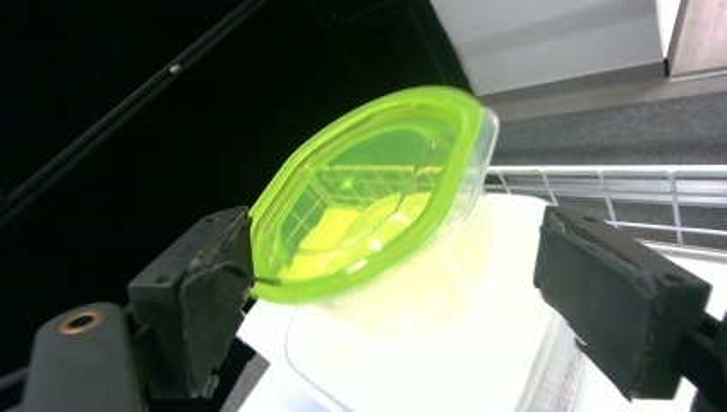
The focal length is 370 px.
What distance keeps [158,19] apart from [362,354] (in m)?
1.131

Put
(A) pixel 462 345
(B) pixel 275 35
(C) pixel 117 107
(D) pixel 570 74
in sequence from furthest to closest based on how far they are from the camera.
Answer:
(D) pixel 570 74, (B) pixel 275 35, (C) pixel 117 107, (A) pixel 462 345

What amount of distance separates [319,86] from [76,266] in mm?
899

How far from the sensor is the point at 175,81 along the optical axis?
3.335 ft

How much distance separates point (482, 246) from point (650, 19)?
5.490ft

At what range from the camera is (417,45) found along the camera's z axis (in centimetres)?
153.3

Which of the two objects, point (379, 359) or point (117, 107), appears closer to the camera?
point (379, 359)

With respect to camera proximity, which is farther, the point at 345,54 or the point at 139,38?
the point at 345,54

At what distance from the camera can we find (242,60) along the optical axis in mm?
1130

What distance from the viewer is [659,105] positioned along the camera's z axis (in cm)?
133.6

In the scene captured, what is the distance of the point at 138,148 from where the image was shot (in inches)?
38.53

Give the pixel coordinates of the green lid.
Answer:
(369, 194)

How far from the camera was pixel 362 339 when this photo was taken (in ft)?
0.540

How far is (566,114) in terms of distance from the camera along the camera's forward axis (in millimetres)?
1551

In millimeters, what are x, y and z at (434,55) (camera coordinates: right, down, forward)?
(311, -647, 1608)

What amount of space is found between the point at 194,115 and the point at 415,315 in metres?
1.078

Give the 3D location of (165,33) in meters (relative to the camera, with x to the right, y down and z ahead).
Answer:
(-0.530, -0.462, 0.994)

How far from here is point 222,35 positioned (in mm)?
1077
